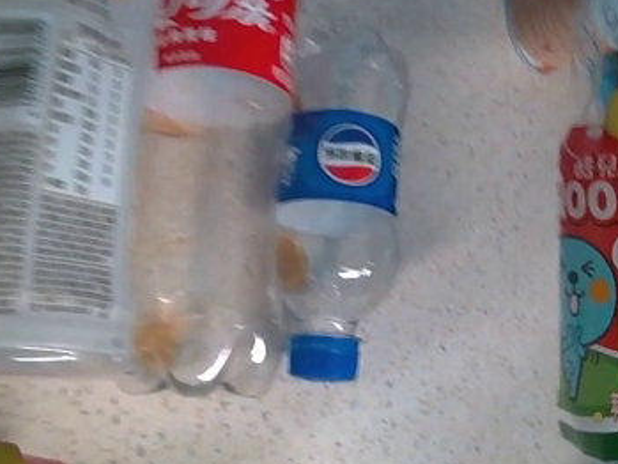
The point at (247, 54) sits 0.254 meters from the camera.
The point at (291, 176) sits 0.296 meters from the camera.
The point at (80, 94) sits 0.206 meters from the camera.
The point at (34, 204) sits 0.192 meters from the camera.
